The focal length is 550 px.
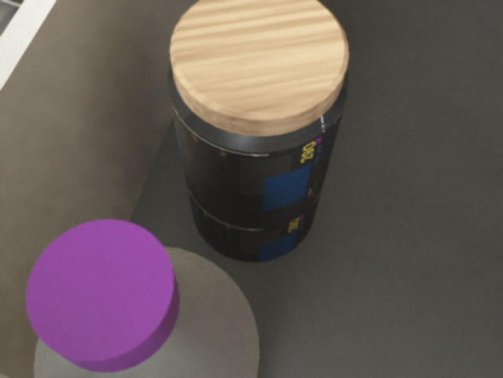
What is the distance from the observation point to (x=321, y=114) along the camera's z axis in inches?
8.59

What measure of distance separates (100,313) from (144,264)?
1.3cm

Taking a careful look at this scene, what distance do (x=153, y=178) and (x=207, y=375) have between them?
0.23 metres

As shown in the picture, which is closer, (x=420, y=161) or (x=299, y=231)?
(x=299, y=231)

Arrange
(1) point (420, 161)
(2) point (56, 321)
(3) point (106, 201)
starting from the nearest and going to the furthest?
(2) point (56, 321) → (3) point (106, 201) → (1) point (420, 161)

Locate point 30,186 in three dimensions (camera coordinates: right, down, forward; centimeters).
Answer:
(-8.8, -0.1, 21.7)

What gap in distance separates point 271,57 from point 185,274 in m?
0.10

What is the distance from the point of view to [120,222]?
4.68 inches

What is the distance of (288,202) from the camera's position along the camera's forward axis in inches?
10.44

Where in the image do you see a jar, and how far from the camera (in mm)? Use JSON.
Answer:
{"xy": [256, 118], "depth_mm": 204}

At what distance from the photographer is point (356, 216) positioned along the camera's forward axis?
350 mm

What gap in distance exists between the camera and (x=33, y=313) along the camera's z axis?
0.11m

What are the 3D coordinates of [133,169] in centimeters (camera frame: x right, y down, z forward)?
(-7.2, -1.2, 33.1)

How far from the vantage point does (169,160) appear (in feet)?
1.21

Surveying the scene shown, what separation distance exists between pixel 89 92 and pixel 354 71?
223 millimetres

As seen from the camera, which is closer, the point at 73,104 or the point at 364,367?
the point at 73,104

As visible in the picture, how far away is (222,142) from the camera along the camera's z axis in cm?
21.9

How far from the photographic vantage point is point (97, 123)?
0.866 feet
